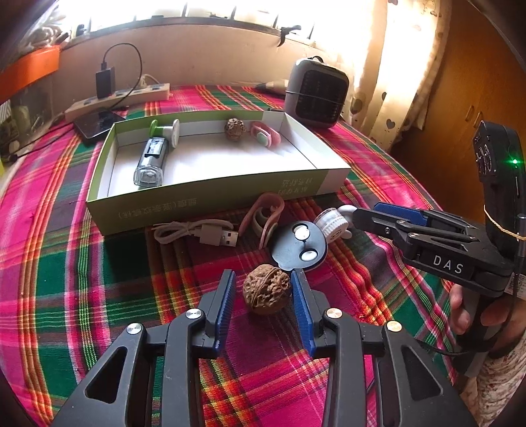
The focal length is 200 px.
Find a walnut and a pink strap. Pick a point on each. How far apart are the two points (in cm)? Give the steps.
Walnut: pixel (267, 290), depth ≈ 10.7 cm
Pink strap: pixel (263, 218), depth ≈ 15.6 cm
Difference across the image ≈ 4.0 cm
Depth difference = 15.6 - 10.7 = 4.9 cm
Distance = √(difference across the image² + depth difference²) = √(4.0² + 4.9²) = 6.3 cm
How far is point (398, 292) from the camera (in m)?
0.15
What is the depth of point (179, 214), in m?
0.14
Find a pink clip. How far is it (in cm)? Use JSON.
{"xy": [265, 137], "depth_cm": 24.6}
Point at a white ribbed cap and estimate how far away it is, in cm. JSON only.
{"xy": [330, 225], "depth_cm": 15.1}
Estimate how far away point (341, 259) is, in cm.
16.0
